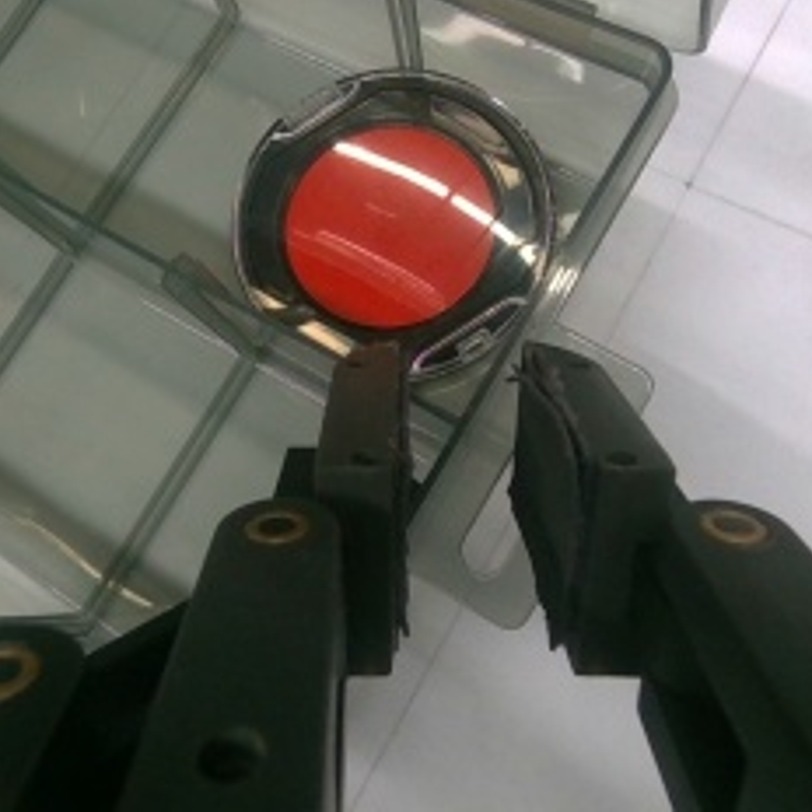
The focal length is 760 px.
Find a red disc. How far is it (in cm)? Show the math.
Pixel: (390, 218)
Endpoints: (285, 227), (491, 227)
Apparent span = 491 - 285 = 206 px
Physical span: about 3.9 cm
Depth = focal length * physical span / apparent span = 760 * 3.9 / 206 = 14.4 cm
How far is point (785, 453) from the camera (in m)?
0.137
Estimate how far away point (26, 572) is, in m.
0.148
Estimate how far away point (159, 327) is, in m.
0.156
